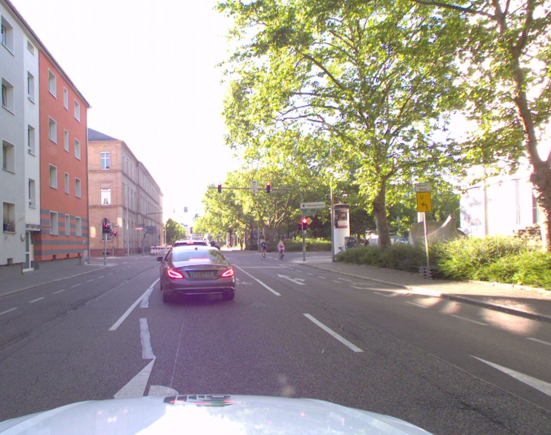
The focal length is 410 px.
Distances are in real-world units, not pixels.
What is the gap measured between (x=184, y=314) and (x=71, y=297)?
4864 mm

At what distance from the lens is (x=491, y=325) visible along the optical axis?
8.27 metres

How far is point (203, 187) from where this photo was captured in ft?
244

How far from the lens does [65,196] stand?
24.1 meters

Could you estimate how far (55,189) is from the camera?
887 inches

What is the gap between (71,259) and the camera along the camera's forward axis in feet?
83.7

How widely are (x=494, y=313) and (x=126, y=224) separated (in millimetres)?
45370

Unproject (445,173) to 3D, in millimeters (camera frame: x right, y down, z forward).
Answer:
(8416, -2201, 23740)

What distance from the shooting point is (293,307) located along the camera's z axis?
31.6 ft

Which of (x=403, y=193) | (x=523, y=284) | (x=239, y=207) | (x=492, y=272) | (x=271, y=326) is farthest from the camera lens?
(x=239, y=207)

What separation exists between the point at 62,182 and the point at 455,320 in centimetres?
2291

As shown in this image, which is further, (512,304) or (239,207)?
(239,207)

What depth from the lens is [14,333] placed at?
6470 mm

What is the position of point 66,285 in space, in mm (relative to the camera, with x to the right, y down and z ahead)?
(-8020, 2566, 14303)

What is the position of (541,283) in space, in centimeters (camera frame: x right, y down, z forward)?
(661, 173, 1215)

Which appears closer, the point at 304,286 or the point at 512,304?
the point at 512,304

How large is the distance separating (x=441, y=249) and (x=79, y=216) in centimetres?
2263

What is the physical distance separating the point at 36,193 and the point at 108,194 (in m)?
27.2

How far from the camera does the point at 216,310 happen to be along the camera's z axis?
884 cm

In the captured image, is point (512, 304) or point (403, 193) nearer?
point (512, 304)

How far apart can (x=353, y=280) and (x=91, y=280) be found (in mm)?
11081

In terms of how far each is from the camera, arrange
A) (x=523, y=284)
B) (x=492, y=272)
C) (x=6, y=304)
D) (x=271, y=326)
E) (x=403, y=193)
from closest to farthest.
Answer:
1. (x=271, y=326)
2. (x=6, y=304)
3. (x=523, y=284)
4. (x=492, y=272)
5. (x=403, y=193)

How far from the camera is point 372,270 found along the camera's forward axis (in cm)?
2006
